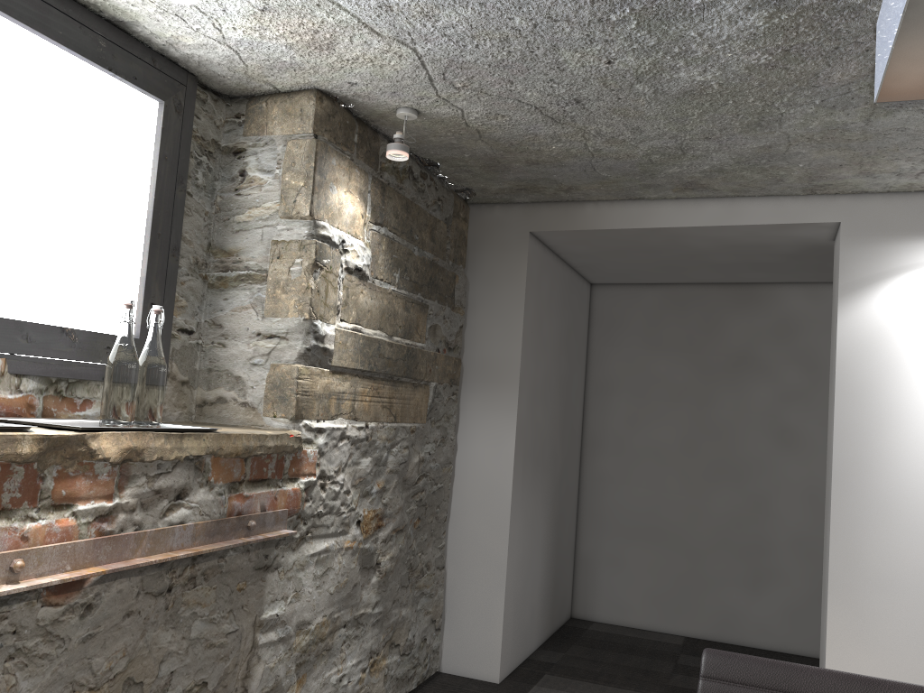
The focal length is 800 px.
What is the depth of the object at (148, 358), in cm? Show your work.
Edge pixels: (158, 305), (147, 425)
Actual span ~ 29.6 cm
Apparent span = sqrt((158 - 147)**2 + (425 - 305)**2) = 121 px
Distance from the camera = focal length * actual span / apparent span = 800 * 29.6 / 121 = 195.7 cm
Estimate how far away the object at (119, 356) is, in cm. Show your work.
Edge pixels: (129, 302), (115, 425)
Actual span ~ 29.0 cm
Apparent span = sqrt((129 - 115)**2 + (425 - 302)**2) = 124 px
Distance from the camera = focal length * actual span / apparent span = 800 * 29.0 / 124 = 187.1 cm
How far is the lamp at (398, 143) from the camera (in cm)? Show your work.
Edge pixels: (407, 107), (396, 161)
Actual span ~ 18.4 cm
Apparent span = sqrt((407 - 396)**2 + (161 - 107)**2) = 55 px
Distance from the camera = focal length * actual span / apparent span = 800 * 18.4 / 55 = 267.6 cm
